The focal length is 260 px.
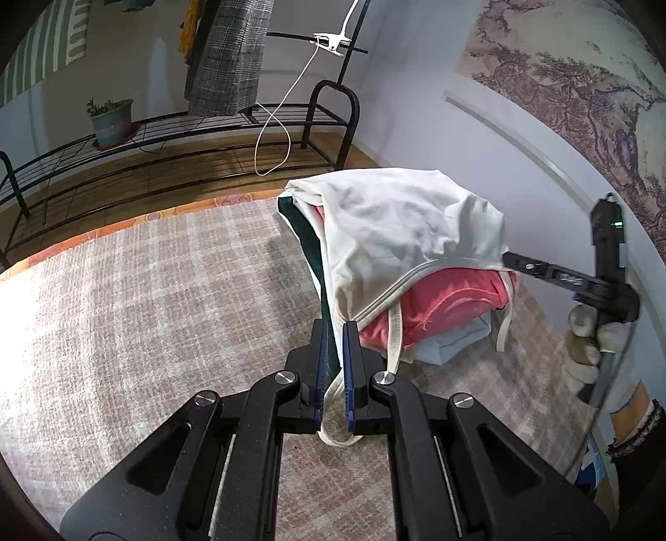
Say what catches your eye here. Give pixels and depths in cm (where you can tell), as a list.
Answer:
- black metal rack (355, 111): 83.2 cm
- small white garment (400, 233)
- white wall (520, 137): 64.1 cm
- dangling white cord (285, 142)
- potted plant (111, 123)

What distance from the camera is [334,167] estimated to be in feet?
3.383

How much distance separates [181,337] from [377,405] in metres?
0.175

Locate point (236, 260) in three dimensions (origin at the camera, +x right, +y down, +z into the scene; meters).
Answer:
(-0.097, -0.005, 0.245)

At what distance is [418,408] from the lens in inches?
2.52

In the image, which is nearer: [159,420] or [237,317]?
[159,420]

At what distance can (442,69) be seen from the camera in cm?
76.3

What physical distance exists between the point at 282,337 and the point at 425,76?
46.47 inches

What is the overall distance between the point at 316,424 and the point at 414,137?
123.1 cm

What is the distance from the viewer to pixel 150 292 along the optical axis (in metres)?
0.193

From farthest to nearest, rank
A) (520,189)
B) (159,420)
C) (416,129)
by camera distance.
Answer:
(416,129), (520,189), (159,420)

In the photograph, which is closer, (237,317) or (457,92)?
(237,317)

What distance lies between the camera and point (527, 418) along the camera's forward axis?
199 millimetres

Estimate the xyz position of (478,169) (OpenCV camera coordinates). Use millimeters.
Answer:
(575, -383, 853)

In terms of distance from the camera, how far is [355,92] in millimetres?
1208

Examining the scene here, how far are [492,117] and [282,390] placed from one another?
1.053 metres

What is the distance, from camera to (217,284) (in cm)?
22.1

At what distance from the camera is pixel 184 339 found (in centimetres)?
17.9
